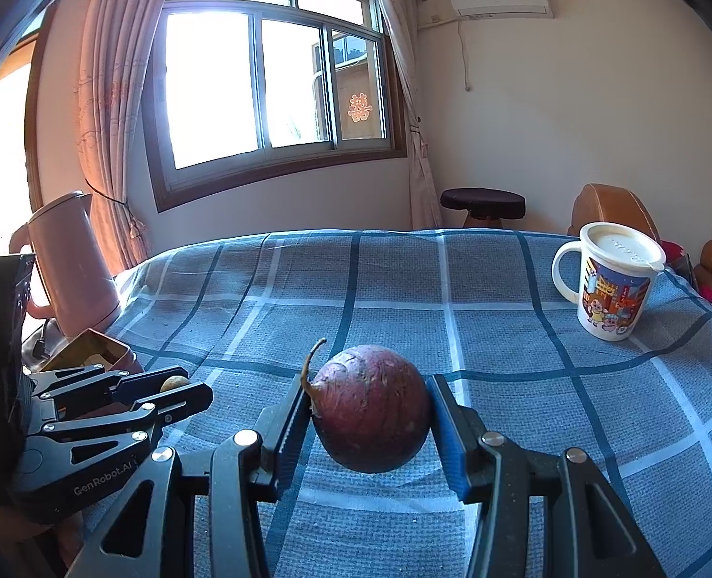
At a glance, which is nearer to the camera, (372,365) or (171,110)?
(372,365)

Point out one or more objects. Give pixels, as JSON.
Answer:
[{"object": "curled stem", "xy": [304, 372]}]

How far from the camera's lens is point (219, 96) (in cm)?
108.2

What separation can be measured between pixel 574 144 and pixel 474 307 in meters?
2.169

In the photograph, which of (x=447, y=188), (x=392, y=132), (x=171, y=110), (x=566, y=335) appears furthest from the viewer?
(x=447, y=188)

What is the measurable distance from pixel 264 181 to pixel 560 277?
1.354m

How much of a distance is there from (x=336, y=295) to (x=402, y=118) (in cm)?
217.6

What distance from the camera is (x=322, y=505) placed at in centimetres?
13.0

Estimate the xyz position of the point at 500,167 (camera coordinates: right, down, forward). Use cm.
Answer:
(111.9, -97.0, 196.5)

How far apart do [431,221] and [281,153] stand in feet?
4.459

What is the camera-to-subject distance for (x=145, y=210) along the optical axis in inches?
35.75

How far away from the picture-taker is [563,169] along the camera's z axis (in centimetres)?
163.5

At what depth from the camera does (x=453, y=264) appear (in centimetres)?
31.8

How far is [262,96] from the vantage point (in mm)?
1216

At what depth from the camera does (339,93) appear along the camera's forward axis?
160.8cm

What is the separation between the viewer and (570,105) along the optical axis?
53.97 inches

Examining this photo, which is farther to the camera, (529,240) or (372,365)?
(529,240)

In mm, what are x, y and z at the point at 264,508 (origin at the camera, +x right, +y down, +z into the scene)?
(-54, 125, 127)
